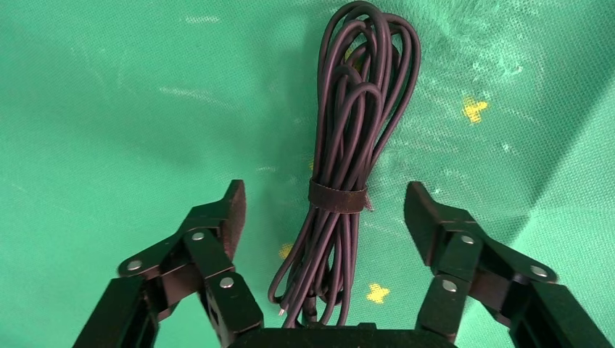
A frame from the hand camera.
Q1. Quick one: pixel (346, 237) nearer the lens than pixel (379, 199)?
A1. yes

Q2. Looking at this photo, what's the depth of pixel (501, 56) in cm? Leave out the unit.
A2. 14.6

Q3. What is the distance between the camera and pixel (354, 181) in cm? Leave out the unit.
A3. 15.0

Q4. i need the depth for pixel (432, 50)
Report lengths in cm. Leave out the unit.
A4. 15.0

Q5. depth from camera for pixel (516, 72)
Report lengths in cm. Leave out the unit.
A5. 14.7

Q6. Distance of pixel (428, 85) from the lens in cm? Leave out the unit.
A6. 15.6

